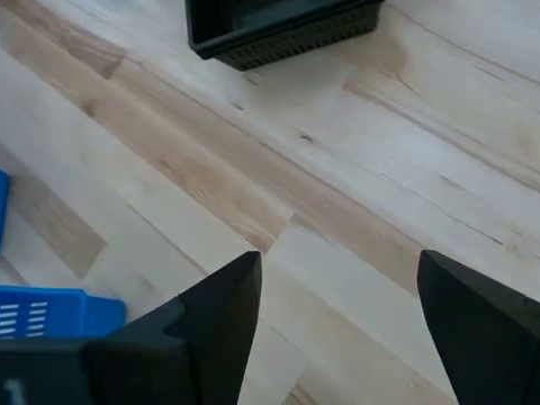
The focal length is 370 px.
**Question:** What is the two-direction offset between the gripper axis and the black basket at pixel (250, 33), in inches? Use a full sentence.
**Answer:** In the gripper frame, pointing the fingers straight at the black basket at pixel (250, 33) calls for a shift of 2.4 in to the left and 3.2 in up.

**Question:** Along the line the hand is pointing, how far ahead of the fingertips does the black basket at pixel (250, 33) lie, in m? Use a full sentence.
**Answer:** To be level with the black basket at pixel (250, 33), the gripper must still advance 0.222 m.

